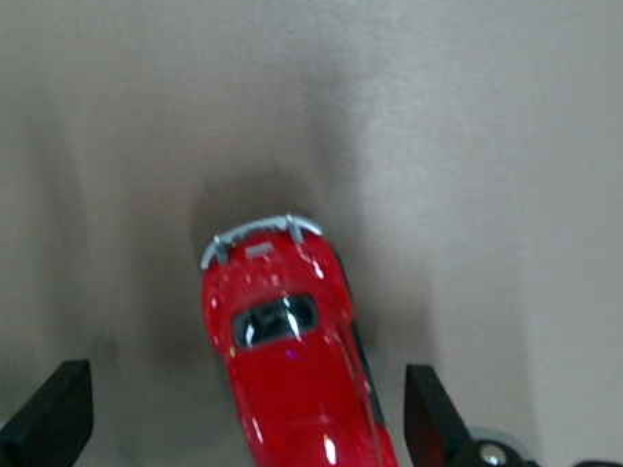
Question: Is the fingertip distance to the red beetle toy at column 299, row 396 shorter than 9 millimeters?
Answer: no

